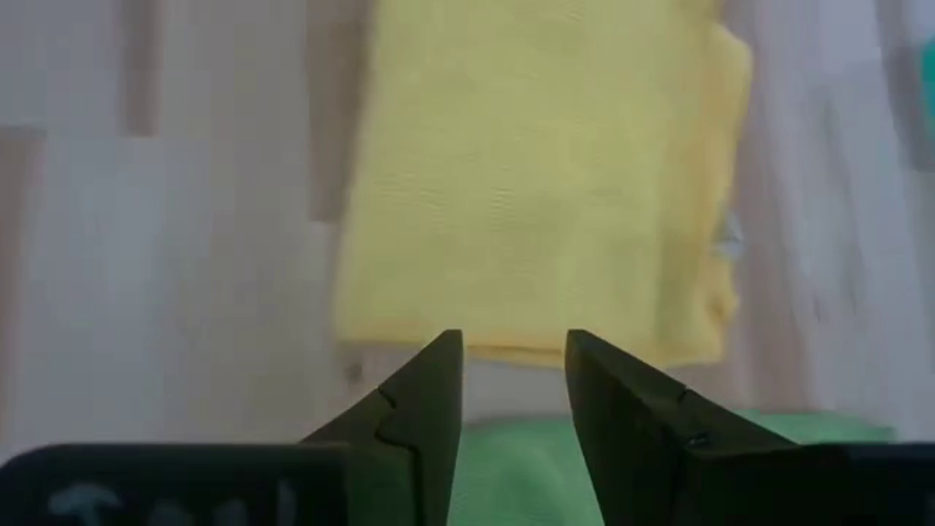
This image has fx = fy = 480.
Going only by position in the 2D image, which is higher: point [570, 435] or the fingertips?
The fingertips are higher in the 2D image.
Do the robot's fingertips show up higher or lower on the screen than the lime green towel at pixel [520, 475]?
The robot's fingertips are higher in the image.
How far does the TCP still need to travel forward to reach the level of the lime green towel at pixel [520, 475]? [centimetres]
3cm or so.
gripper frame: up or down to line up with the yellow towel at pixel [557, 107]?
The gripper should go up.
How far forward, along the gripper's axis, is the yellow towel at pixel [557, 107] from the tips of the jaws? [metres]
The yellow towel at pixel [557, 107] is 0.10m ahead.
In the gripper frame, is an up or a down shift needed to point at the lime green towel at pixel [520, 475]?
It's down in the gripper's frame.
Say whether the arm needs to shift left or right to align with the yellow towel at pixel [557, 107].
I'm going with right.
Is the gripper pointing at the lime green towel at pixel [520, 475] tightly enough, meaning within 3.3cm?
No
